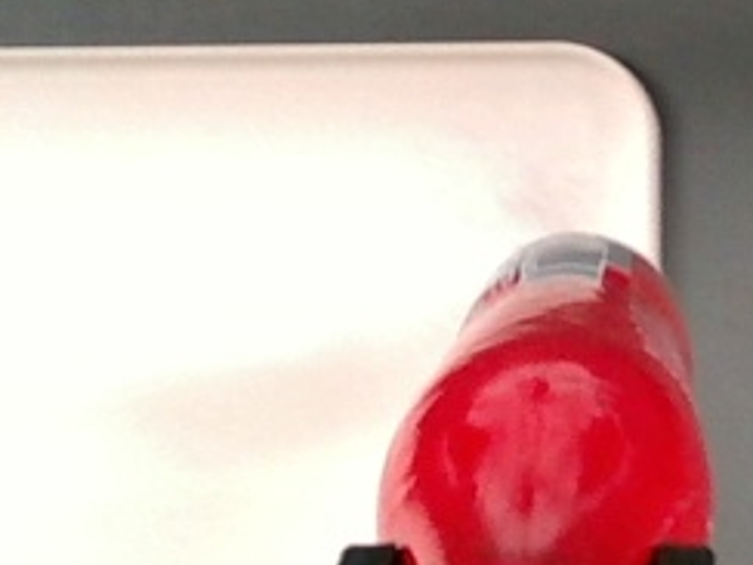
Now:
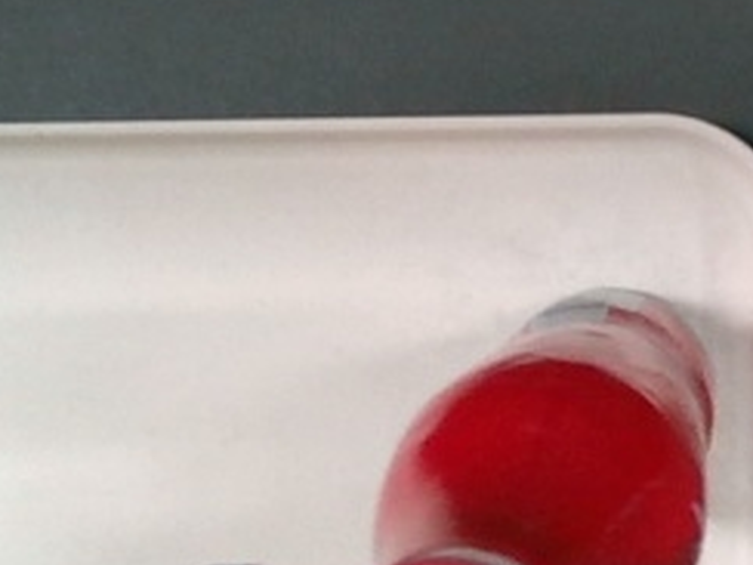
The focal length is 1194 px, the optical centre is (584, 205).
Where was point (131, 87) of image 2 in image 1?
[205, 24]
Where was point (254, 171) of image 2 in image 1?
[290, 81]
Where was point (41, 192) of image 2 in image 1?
[142, 95]
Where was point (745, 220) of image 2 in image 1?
[621, 117]
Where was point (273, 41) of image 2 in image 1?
out of view
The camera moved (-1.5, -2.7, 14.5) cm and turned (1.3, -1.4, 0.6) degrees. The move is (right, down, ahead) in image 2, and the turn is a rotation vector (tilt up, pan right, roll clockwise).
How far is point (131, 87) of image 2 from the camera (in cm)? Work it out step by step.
Same point in image 1: (205, 24)
Lens distortion: small
With the camera's turn undone = (205, 24) rotated by (-1.3, 1.4, -0.6) degrees = (236, 57)
Disparity in x = 236 - 131 = 105 px
Pixels from centre = 236 - 584 = -348 px
Depth = (focal length × move right - pixels from centre × move ahead) / disparity = (1194 × (-1.5) - (-348) × 14.5) / 105 = (-1791 - (-5046)) / 105 = 3255 / 105 = 31.0 cm
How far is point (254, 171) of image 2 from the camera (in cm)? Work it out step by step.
Same point in image 1: (290, 81)
Lens distortion: small
With the camera's turn undone = (290, 81) rotated by (-1.3, 1.4, -0.6) degrees = (320, 112)
Disparity in x = 320 - 254 = 66 px
Pixels from centre = 320 - 584 = -264 px
Depth = (focal length × move right - pixels from centre × move ahead) / disparity = (1194 × (-1.5) - (-264) × 14.5) / 66 = (-1791 - (-3828)) / 66 = 2037 / 66 = 30.9 cm
